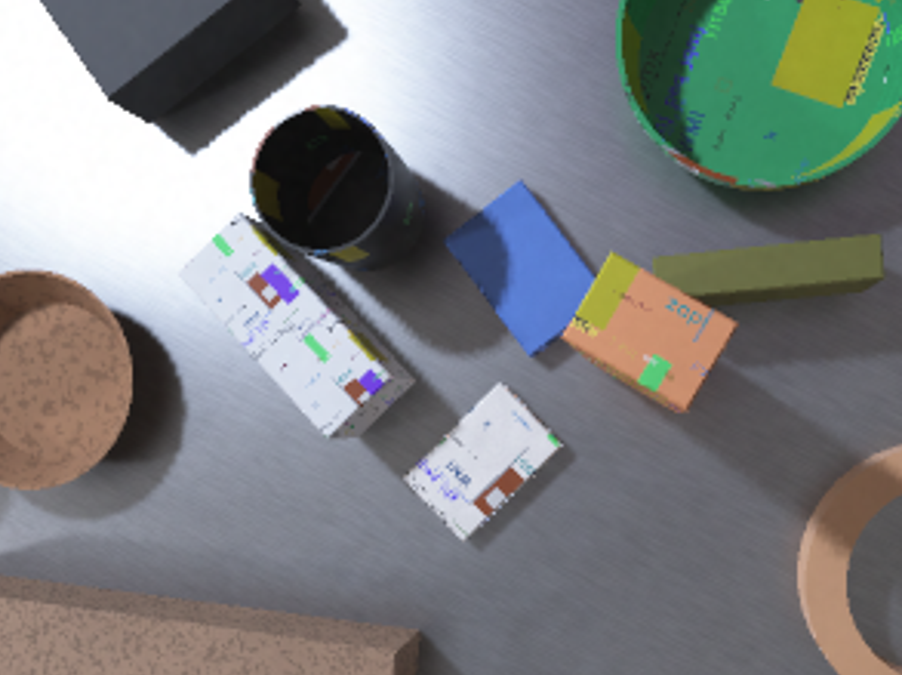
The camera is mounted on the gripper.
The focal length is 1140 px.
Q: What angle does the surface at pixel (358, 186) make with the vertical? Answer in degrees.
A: 90 degrees
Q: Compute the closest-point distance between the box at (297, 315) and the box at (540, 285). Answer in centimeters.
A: 4 cm
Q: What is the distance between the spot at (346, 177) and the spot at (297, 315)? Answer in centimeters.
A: 7 cm
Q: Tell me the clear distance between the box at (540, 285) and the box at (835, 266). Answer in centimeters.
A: 2 cm
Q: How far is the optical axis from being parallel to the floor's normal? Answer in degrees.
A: 11 degrees
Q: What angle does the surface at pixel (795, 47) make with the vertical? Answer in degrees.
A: 90 degrees
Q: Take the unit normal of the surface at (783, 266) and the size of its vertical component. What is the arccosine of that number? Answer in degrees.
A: 0 degrees
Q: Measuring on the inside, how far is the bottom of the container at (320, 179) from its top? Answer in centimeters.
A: 6 cm
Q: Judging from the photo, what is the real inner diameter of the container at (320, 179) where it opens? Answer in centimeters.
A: 5 cm
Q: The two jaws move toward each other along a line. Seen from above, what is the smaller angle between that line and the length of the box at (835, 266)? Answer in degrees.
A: 3 degrees
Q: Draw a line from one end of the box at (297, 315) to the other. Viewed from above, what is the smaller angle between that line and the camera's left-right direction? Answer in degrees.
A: 47 degrees
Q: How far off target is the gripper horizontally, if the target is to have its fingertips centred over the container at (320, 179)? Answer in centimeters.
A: 18 cm
